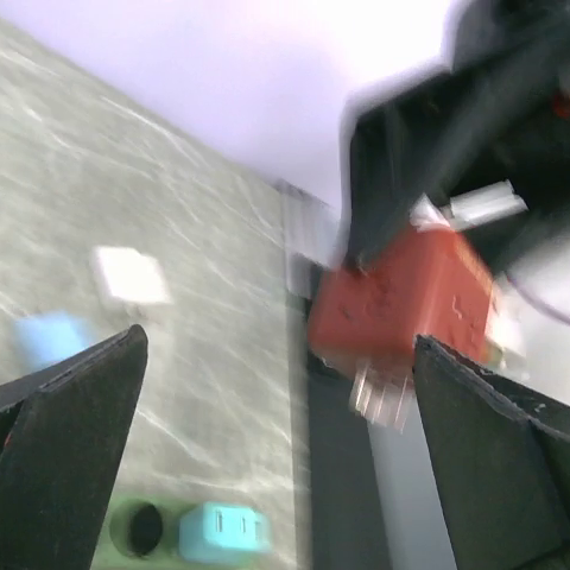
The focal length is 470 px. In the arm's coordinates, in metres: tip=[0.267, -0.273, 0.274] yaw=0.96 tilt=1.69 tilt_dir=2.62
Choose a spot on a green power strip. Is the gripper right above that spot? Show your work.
Green power strip: pixel (116, 517)
Going straight down, the gripper lands at: (51, 562)
Offset right in the picture ≈ 0.025 m
Offset up in the picture ≈ 0.026 m
Picture right, in the arm's axes = (cos(yaw), sin(yaw)) = (cos(0.96), sin(0.96)) = (0.574, 0.819)
Picture up, in the arm's axes = (-sin(yaw), cos(yaw)) = (-0.819, 0.574)
Move = offset right × picture right + offset up × picture up = 0.025 × (0.574, 0.819) + 0.026 × (-0.819, 0.574) = (-0.007, 0.035) m
New position = tip + move = (0.267, -0.273) + (-0.007, 0.035) = (0.260, -0.238) m
Distance to move = √((-0.007)² + 0.035²) = 0.036 m
Lined up (within 0.02 m)? 0.036 ≥ 0.02, so no
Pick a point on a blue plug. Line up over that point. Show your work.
Blue plug: pixel (220, 533)
Going straight down, the gripper lands at: (51, 562)
Offset right in the picture ≈ 0.082 m
Offset up in the picture ≈ 0.016 m
Picture right, in the arm's axes = (cos(yaw), sin(yaw)) = (cos(0.96), sin(0.96)) = (0.574, 0.819)
Picture up, in the arm's axes = (-sin(yaw), cos(yaw)) = (-0.819, 0.574)
Move = offset right × picture right + offset up × picture up = 0.082 × (0.574, 0.819) + 0.016 × (-0.819, 0.574) = (0.034, 0.076) m
New position = tip + move = (0.267, -0.273) + (0.034, 0.076) = (0.301, -0.197) m
Distance to move = √(0.034² + 0.076²) = 0.083 m
Lined up to begin with (within 0.02 m)? 0.083 ≥ 0.02, so no
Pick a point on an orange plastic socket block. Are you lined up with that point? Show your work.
Orange plastic socket block: pixel (429, 285)
Going straight down, the gripper lands at: (51, 562)
Offset right in the picture ≈ 0.044 m
Offset up in the picture ≈ 0.028 m
Picture right, in the arm's axes = (cos(yaw), sin(yaw)) = (cos(0.96), sin(0.96)) = (0.574, 0.819)
Picture up, in the arm's axes = (-sin(yaw), cos(yaw)) = (-0.819, 0.574)
Move = offset right × picture right + offset up × picture up = 0.044 × (0.574, 0.819) + 0.028 × (-0.819, 0.574) = (0.002, 0.052) m
New position = tip + move = (0.267, -0.273) + (0.002, 0.052) = (0.269, -0.221) m
Distance to move = √(0.002² + 0.052²) = 0.052 m
Lined up (within 0.02 m)? 0.052 ≥ 0.02, so no
